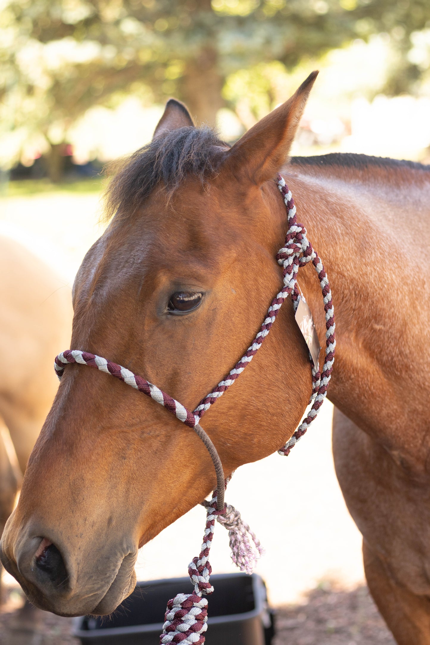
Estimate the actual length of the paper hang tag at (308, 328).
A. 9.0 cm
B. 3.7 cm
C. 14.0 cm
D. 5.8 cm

A. 9.0 cm

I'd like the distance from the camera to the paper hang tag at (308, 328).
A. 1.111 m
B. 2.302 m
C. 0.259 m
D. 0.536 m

A. 1.111 m

